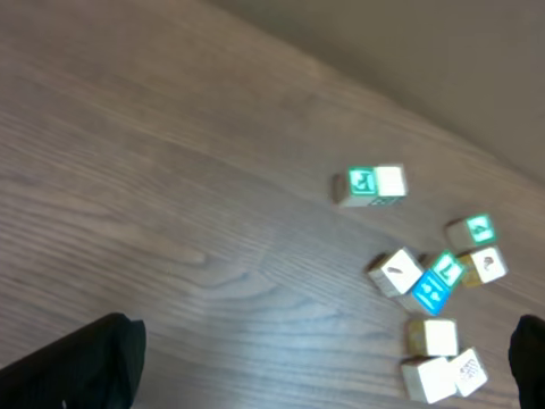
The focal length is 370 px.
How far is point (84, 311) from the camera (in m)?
0.275
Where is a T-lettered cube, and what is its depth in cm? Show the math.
Position in the image: (396, 273)
Opposite edges: (379, 287), (414, 260)
Span in pixels = √((414 − 379)² + (287 − 260)²) = 44 px
Actual span ≈ 4.1 cm
Distance = focal length × actual span ÷ span in pixels = 370 × 4.1 ÷ 44 = 34.5 cm
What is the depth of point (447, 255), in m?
0.357
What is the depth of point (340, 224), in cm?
36.8
